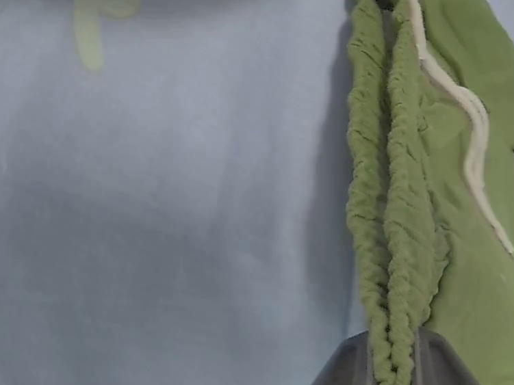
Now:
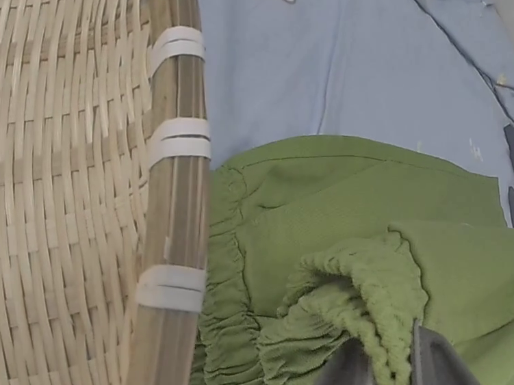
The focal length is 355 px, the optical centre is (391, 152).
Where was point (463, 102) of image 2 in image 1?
out of view
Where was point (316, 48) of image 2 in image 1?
out of view
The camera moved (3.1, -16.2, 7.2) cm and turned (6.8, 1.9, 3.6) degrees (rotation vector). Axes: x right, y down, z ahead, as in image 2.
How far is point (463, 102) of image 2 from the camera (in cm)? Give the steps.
In image 1: out of view, so can't triangulate
Estimated depth ≈ 58.9 cm
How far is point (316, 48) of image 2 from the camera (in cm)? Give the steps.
In image 1: out of view, so can't triangulate
Estimated depth ≈ 27.1 cm
